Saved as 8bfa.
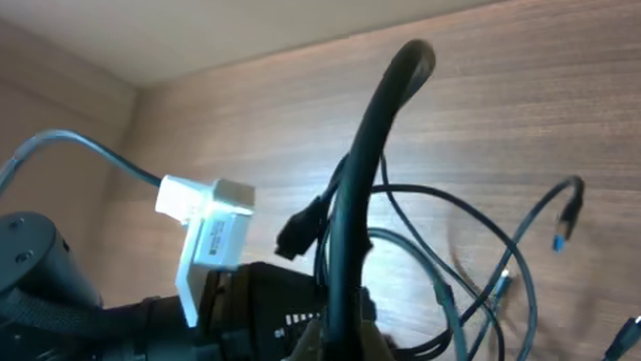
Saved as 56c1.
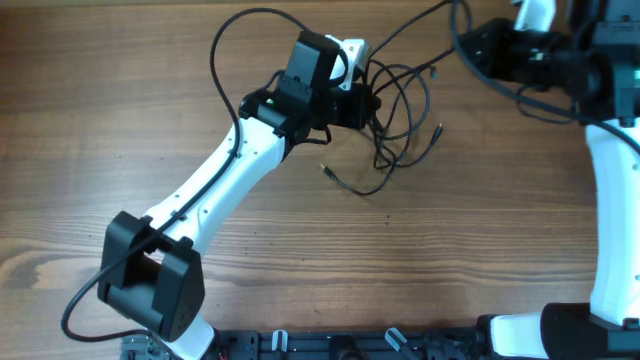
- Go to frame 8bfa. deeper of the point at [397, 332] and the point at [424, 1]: the point at [424, 1]
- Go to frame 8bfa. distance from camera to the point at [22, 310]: 19.3 cm
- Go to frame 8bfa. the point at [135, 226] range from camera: 87.3 cm
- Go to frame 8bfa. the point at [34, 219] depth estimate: 21.8 cm
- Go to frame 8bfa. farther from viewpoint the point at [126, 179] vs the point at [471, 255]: the point at [126, 179]
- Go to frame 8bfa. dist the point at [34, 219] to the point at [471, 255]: 37.8 cm
